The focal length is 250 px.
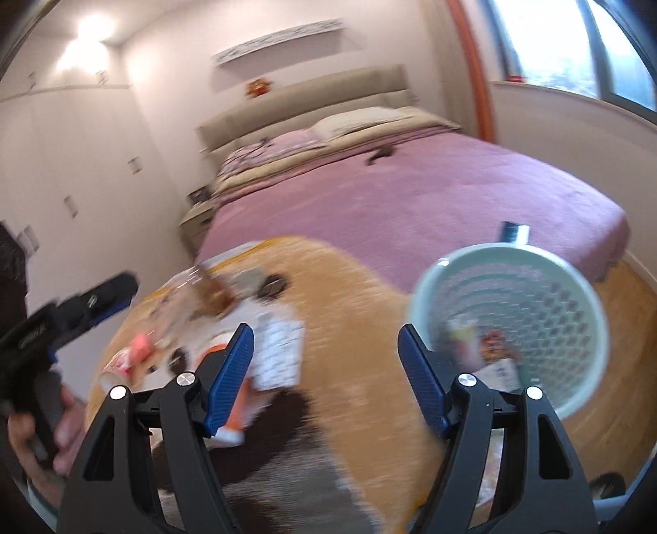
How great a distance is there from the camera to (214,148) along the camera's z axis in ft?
5.97

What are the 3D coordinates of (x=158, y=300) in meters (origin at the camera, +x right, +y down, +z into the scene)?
(-0.354, 0.069, 0.439)

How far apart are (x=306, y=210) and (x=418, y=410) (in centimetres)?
93.3

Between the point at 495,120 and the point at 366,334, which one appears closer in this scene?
the point at 366,334

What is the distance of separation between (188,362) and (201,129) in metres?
2.10

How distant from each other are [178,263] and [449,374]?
2.19 m

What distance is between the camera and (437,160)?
1103mm

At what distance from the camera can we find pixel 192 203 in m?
2.18

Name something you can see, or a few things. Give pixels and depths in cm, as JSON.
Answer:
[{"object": "basket", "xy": [509, 325], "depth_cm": 35.8}]

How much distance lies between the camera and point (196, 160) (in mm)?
1988

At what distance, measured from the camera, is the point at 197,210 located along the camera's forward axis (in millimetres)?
2048

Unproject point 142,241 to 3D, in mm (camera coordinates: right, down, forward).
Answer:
(-1316, -181, 1434)

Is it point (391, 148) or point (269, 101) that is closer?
point (391, 148)

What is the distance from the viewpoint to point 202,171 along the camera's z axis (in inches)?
81.26

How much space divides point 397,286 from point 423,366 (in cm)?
48.6

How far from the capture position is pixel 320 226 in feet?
2.92

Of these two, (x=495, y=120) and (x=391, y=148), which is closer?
(x=391, y=148)

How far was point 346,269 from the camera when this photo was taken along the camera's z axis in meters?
0.34
